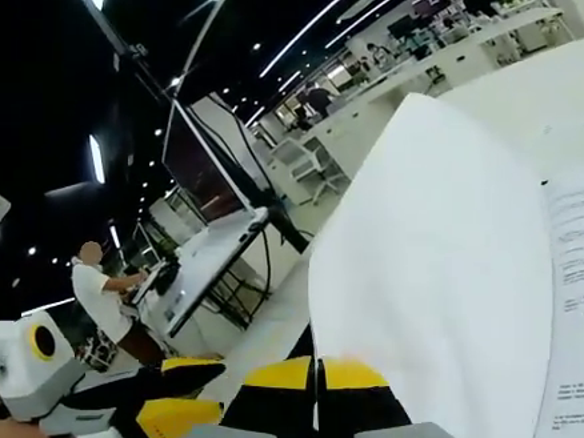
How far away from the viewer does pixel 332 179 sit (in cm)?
320.9

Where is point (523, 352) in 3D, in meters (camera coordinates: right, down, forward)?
(0.156, 0.088, 0.126)

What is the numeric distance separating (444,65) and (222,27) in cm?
307.1

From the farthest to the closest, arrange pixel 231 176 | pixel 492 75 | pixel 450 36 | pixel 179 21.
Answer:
pixel 450 36 > pixel 179 21 > pixel 492 75 > pixel 231 176

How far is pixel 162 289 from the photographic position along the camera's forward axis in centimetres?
64.8

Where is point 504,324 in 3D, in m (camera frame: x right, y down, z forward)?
(0.157, 0.076, 0.154)

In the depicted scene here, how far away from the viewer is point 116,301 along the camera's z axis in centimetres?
180.7

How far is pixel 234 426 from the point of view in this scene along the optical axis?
0.06 metres

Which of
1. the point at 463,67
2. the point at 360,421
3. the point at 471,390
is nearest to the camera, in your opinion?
the point at 360,421

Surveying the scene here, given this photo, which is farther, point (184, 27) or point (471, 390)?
point (184, 27)

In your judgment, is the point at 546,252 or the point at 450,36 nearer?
the point at 546,252

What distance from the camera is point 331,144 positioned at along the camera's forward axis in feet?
9.02

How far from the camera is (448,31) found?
2.88m

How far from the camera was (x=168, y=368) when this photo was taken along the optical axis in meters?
0.17

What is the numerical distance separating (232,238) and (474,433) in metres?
0.43

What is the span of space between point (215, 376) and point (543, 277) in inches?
10.49

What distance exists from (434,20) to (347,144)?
10.866ft

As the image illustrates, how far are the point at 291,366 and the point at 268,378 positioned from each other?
0.50 inches

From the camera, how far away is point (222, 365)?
18.4cm

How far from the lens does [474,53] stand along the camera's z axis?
59.58 inches

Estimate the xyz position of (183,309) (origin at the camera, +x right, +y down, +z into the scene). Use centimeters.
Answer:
(-17.2, 13.9, 40.2)

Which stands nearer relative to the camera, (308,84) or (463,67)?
(463,67)

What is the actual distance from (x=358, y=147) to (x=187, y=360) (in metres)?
2.59
